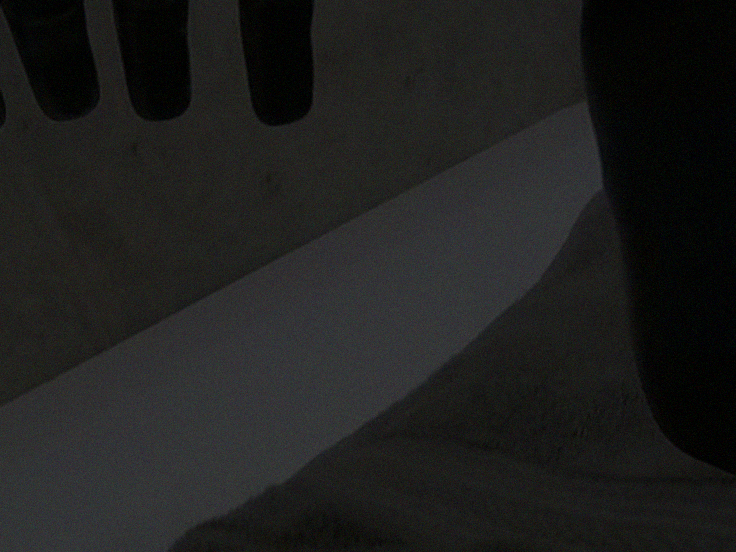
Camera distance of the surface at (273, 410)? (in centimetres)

Depth: 38.9 cm.

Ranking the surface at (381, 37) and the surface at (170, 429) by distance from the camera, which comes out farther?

The surface at (381, 37) is the farther one.

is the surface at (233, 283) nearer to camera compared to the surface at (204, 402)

No

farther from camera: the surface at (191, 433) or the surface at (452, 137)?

The surface at (452, 137) lies farther out.

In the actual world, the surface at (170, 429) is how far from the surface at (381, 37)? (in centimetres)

About 54.0 cm apart.

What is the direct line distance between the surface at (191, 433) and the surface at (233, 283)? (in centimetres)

They're about 33.0 cm apart.

